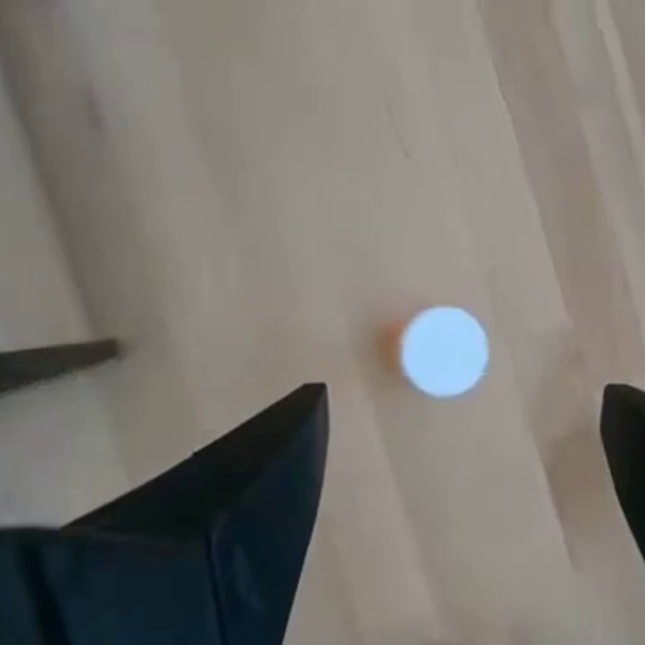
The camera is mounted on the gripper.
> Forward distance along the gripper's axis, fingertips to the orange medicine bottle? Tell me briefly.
16.9 centimeters more.
